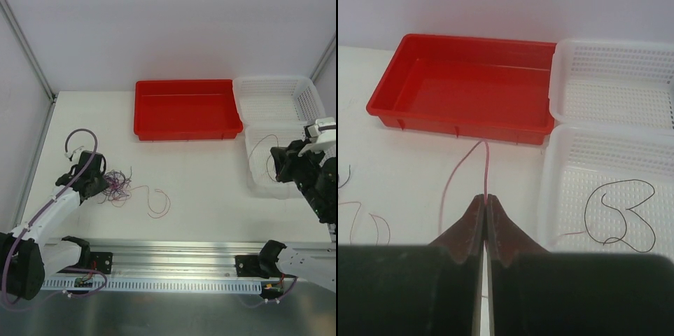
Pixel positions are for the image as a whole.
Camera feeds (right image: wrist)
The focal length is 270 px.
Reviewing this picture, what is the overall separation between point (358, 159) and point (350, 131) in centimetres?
9.8

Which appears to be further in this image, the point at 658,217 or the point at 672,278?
the point at 658,217

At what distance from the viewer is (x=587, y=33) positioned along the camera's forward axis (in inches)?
27.15

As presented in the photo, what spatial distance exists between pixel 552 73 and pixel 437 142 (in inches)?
12.68

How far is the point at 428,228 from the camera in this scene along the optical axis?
0.567 meters

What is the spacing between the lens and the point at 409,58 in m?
0.776

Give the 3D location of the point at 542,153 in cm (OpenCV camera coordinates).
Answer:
(8.9, -3.6, 67.0)

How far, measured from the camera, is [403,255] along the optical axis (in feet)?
0.103

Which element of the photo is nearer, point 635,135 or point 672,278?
point 672,278

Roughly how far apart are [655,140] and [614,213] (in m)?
0.163

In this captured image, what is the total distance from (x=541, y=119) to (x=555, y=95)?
0.356 feet

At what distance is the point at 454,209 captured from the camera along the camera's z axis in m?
0.593

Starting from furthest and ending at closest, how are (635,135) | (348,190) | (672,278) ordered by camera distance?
1. (348,190)
2. (635,135)
3. (672,278)

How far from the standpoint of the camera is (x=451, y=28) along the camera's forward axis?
744mm

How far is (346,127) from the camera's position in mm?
701

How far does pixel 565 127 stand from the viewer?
1.795 ft

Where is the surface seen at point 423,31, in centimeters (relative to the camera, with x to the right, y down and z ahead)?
(-23.8, -39.7, 77.0)

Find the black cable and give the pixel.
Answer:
(619, 212)

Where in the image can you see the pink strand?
(486, 169)
